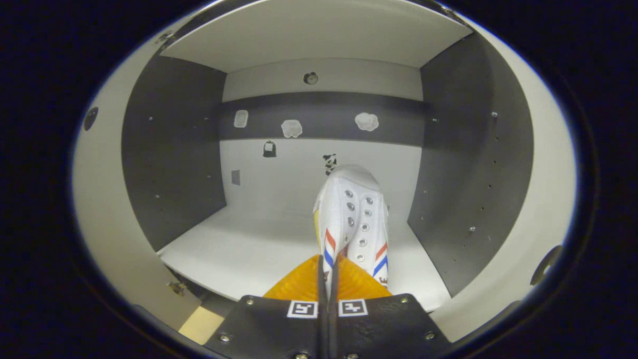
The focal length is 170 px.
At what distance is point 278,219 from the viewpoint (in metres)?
0.385

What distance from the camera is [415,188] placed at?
343 mm

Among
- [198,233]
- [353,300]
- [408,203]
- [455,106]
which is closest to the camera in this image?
[353,300]

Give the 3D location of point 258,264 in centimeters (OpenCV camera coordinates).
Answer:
(-9.8, 15.3, 22.6)

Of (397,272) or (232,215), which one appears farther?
(232,215)

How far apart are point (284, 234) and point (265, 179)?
156 mm

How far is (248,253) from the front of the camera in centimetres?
25.0

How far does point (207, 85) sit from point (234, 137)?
17.8 cm

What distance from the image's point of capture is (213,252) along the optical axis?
0.233 metres

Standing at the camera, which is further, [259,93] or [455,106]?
[259,93]

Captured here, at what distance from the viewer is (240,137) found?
367 mm

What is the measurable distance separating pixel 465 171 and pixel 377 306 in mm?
225

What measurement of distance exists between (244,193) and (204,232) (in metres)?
0.160

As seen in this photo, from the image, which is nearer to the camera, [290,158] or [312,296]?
[312,296]

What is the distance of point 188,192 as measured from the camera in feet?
0.940

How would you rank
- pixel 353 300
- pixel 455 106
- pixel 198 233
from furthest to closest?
pixel 198 233 > pixel 455 106 > pixel 353 300

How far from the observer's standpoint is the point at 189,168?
0.942ft

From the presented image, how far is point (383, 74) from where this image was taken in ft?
0.926

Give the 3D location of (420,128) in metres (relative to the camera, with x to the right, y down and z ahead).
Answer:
(0.220, -0.129, 0.303)

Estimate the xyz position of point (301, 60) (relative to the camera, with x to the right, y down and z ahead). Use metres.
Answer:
(-0.043, -0.315, 0.296)

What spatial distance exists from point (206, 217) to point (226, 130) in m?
0.255

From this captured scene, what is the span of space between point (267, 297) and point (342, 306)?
43 mm

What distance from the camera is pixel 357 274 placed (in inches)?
3.85
